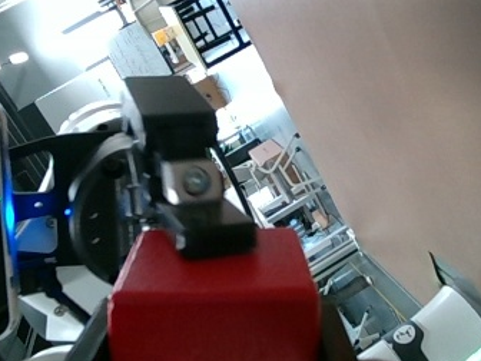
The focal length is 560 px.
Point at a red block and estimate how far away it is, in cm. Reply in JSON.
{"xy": [215, 337], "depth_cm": 12.9}
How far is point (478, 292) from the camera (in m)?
0.801
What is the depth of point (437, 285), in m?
0.972
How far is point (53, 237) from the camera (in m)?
0.250
